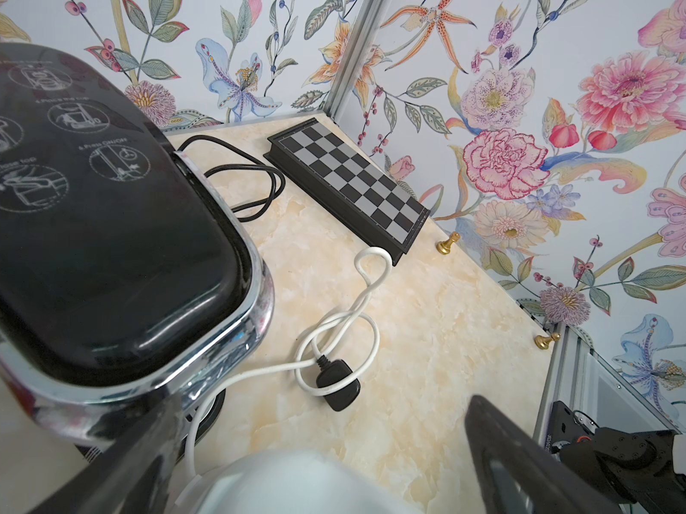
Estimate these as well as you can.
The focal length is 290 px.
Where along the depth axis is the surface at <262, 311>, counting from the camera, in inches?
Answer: approximately 5.0 inches
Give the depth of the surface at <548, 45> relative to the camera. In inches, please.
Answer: approximately 19.9 inches
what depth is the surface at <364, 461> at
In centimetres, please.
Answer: approximately 32.4 centimetres
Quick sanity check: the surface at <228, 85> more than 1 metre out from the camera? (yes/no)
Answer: no
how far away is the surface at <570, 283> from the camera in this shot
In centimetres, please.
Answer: approximately 62.3 centimetres
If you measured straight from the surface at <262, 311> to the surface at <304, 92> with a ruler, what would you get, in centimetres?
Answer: approximately 69.1 centimetres
